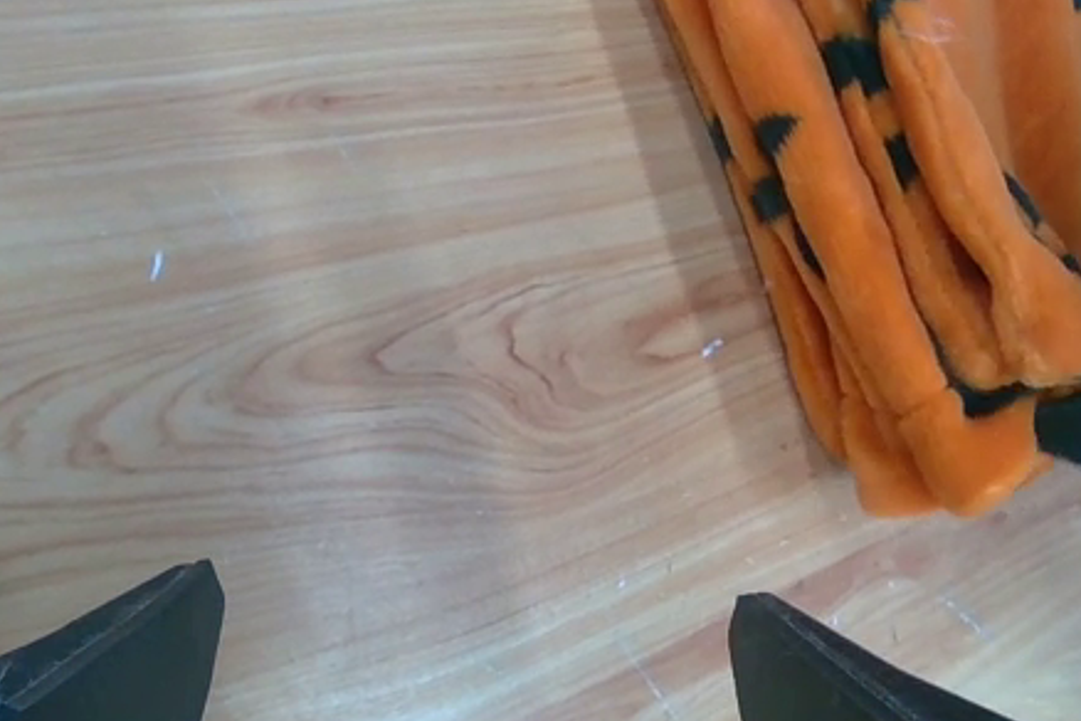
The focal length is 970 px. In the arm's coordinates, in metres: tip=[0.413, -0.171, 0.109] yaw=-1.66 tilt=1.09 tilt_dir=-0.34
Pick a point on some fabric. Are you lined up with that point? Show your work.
Fabric: pixel (1040, 124)
Spot straight below the gripper: (304, 610)
Gap right in the picture: about 0.206 m
Gap up in the picture: about 0.154 m
Picture right, in the arm's axes = (cos(yaw), sin(yaw)) = (cos(-1.66), sin(-1.66)) = (-0.089, -0.996)
Picture up, in the arm's axes = (-sin(yaw), cos(yaw)) = (0.996, -0.089)
Move = gap right * picture right + gap up * picture up = 0.206 * (-0.089, -0.996) + 0.154 * (0.996, -0.089) = (0.135, -0.219) m
Target = tip + move = (0.413, -0.171) + (0.135, -0.219) = (0.548, -0.390) m
Distance to move = sqrt(0.135^2 + (-0.219)^2) = 0.257 m
Lined up (within 0.02 m)? 0.257 >= 0.02, so no
